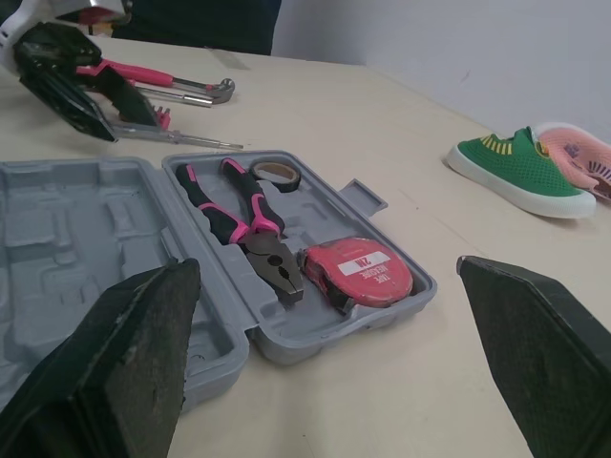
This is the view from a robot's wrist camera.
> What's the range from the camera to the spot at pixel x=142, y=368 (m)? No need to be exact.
0.06 m
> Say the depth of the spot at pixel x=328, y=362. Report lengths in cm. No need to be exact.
19 cm
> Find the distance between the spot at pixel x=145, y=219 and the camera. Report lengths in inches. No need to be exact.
9 in
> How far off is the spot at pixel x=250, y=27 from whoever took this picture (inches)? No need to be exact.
33 in
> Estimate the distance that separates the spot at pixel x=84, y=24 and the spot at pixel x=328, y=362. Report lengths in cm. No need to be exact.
30 cm
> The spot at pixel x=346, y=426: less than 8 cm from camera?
nope
